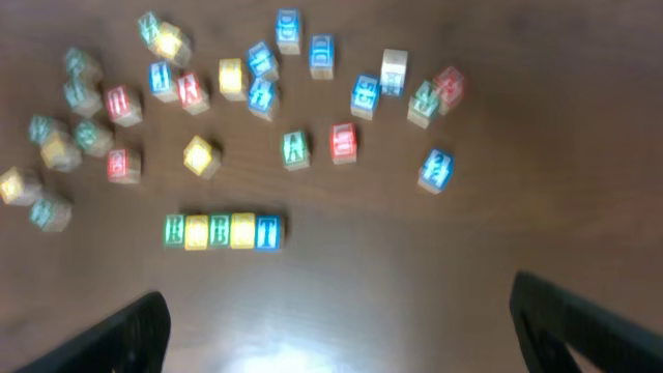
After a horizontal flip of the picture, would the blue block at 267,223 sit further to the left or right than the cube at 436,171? right
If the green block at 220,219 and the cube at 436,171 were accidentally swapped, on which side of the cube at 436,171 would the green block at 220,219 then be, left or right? right
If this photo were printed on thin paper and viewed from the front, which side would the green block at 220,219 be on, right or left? left
